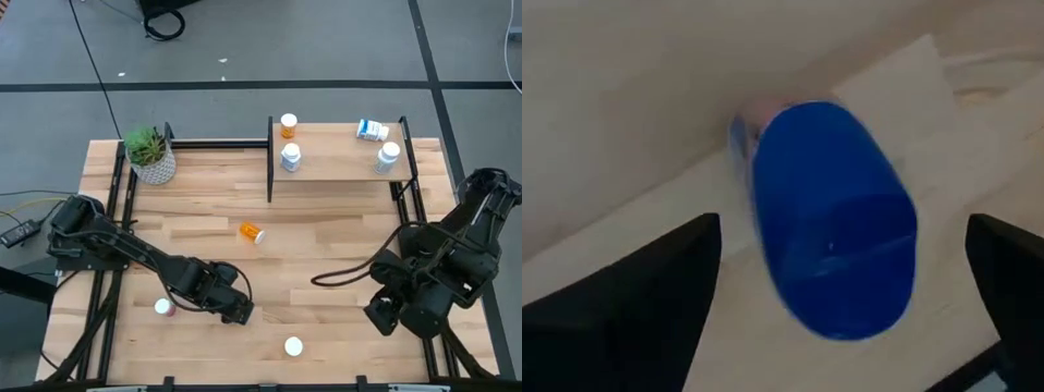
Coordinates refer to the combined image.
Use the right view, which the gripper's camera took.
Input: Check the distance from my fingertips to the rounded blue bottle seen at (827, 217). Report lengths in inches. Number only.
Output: 0.4
